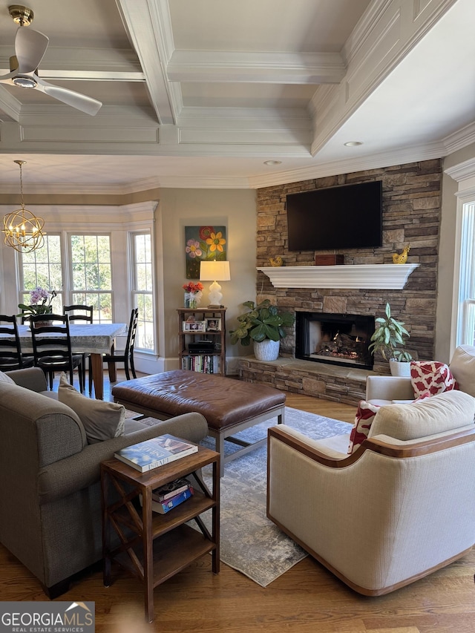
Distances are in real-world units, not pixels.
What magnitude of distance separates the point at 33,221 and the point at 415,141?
16.6ft

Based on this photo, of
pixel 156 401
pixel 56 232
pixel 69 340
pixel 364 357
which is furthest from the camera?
pixel 56 232

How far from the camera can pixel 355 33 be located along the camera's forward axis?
2764 mm

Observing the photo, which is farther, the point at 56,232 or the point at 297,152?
the point at 56,232

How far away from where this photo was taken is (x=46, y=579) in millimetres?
1755

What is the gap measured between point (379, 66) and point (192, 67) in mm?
1331

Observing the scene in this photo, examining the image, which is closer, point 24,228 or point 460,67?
point 460,67

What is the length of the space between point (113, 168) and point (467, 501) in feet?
15.3

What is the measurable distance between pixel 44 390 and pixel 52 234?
149 inches

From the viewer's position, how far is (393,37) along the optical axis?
2336 mm

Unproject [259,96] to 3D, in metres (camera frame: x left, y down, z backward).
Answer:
(-0.21, -2.08, -3.90)

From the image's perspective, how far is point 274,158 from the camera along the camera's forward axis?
438 cm

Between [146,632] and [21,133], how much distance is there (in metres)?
4.35

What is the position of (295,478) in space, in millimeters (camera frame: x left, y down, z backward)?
(-292, 811, -2064)

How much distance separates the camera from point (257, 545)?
2180 millimetres

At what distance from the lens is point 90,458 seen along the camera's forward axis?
179cm

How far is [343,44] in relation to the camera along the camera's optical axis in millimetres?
2953

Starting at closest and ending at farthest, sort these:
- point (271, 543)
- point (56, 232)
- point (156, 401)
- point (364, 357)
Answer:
point (271, 543)
point (156, 401)
point (364, 357)
point (56, 232)

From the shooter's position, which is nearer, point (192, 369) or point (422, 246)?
point (422, 246)

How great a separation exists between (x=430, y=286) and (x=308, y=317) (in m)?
1.57

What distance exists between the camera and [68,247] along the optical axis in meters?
6.08

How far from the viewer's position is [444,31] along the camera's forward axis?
201cm

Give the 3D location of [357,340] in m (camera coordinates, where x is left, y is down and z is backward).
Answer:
(-1.46, 0.29, -5.00)
